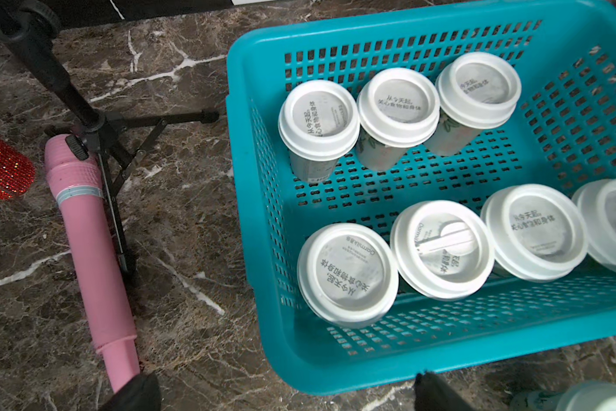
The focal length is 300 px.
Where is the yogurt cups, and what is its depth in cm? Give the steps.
Location: (347, 274)
Edge pixels: (348, 223), (348, 327)
Apparent size = 327 - 223 = 104 px
Actual size ≈ 6.8 cm
Depth = focal length × actual size / apparent size = 300 × 6.8 / 104 = 19.6 cm
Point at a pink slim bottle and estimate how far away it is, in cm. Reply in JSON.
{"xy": [86, 236], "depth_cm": 26.2}
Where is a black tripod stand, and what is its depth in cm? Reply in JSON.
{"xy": [57, 74], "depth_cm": 20.3}
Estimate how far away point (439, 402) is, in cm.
8.0
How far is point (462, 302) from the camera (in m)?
0.230
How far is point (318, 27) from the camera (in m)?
0.252
